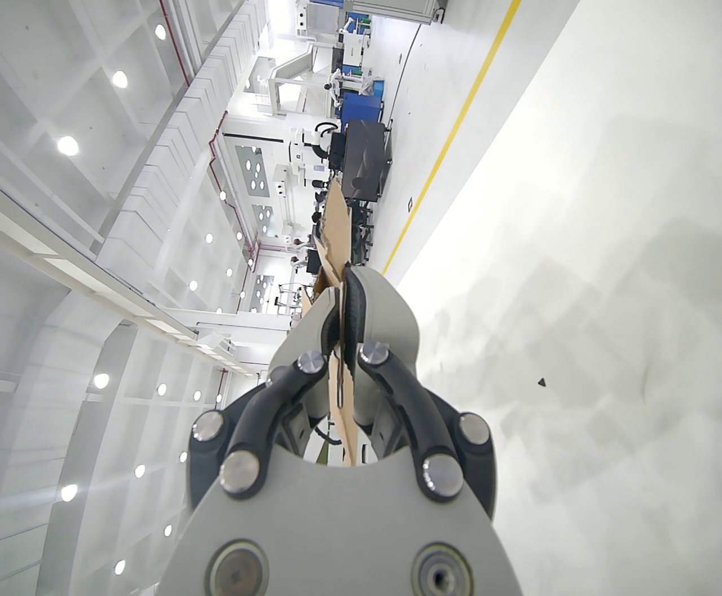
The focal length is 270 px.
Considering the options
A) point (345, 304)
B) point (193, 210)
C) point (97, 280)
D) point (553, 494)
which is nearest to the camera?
point (345, 304)

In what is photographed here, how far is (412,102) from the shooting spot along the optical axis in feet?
8.76

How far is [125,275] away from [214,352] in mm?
2595

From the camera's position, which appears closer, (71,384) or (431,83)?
(431,83)

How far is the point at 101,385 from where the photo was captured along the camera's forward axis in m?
4.10

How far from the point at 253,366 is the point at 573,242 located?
7.89 meters

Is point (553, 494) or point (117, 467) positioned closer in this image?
point (553, 494)

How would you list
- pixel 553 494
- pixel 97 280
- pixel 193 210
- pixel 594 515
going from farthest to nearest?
pixel 193 210, pixel 97 280, pixel 553 494, pixel 594 515

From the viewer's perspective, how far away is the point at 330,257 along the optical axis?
13.0cm

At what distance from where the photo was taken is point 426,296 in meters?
0.52

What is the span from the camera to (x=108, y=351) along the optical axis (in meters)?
4.42

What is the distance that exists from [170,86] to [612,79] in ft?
23.68

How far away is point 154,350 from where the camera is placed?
5102mm

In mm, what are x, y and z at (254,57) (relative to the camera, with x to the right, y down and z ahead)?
(-2526, -5838, 6571)

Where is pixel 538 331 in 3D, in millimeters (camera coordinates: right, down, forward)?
(172, 43, 241)

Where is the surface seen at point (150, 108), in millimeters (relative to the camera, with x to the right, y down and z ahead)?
(-3741, -3248, 4672)

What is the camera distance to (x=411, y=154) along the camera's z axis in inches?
101.07

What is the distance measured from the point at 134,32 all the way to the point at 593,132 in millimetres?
6789

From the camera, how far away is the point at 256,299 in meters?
7.22

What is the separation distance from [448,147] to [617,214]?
2002 mm

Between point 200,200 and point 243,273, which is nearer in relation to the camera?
point 200,200

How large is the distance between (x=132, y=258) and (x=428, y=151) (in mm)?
4799

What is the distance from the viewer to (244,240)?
7.52 m
